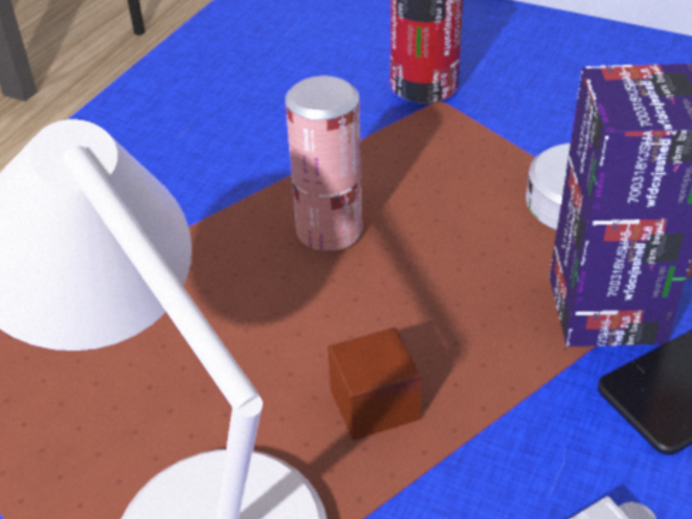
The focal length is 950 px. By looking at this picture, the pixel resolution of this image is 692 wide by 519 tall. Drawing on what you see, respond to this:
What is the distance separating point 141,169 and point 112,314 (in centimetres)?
7.6

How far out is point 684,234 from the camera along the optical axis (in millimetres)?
604

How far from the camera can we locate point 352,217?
0.737 m

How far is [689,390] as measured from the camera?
0.636 meters

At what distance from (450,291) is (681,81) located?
229 millimetres

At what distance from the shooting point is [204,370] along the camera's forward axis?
67.0 centimetres

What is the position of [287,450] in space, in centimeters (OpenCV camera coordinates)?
(-3.8, 12.3, 61.9)

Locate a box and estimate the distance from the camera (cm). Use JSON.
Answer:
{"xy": [633, 200], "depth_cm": 58.4}

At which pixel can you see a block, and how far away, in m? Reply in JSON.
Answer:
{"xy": [375, 383], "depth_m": 0.596}

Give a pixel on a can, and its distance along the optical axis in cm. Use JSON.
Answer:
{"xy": [426, 29], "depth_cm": 84.5}

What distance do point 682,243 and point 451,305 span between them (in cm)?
17.5

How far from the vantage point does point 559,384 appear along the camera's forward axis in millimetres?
654

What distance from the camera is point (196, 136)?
878 millimetres

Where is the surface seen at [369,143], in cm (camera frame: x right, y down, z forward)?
(2.1, -10.4, 85.9)

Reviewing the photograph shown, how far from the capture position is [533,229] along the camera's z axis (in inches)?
30.26

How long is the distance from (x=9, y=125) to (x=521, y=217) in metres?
1.523

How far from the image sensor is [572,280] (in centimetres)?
65.0
